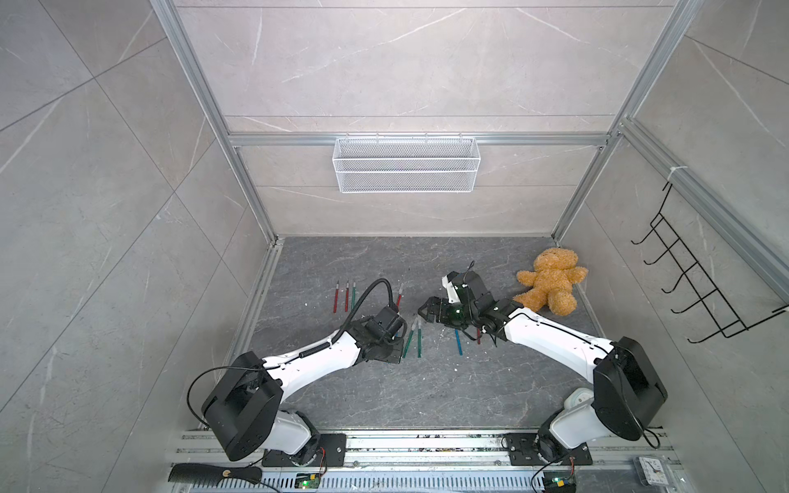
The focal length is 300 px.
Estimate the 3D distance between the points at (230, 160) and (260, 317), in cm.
52.2
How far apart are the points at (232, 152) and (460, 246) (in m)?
0.86
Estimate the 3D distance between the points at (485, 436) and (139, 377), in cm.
82.4
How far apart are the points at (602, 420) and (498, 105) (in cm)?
81.1
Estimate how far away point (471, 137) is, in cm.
91.9
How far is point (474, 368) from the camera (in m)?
0.89
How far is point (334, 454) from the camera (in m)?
0.74
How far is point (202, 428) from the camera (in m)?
0.83
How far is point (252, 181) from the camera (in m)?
1.07
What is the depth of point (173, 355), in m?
0.74
